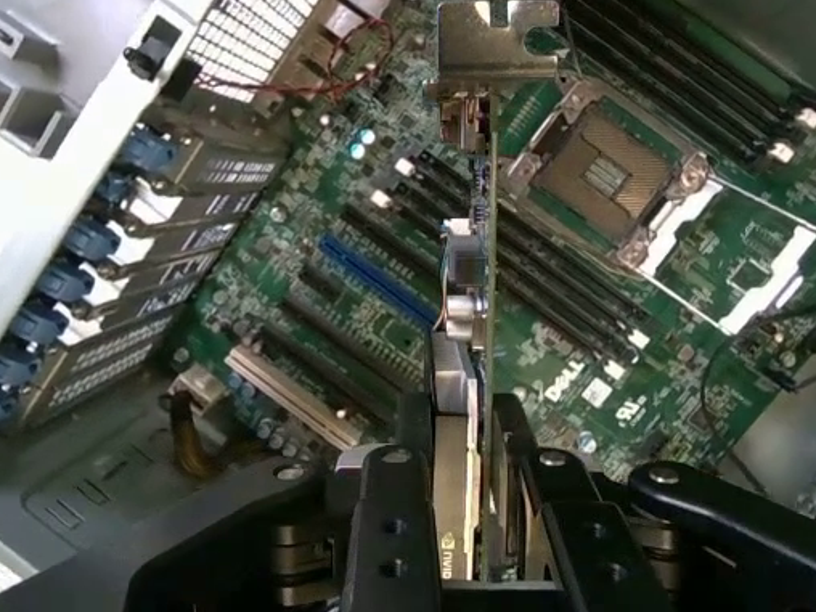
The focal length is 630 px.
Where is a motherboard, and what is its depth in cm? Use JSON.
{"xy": [688, 195], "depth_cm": 31.8}
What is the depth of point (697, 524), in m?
0.09
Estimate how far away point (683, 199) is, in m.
0.32
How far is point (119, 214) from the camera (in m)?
0.24
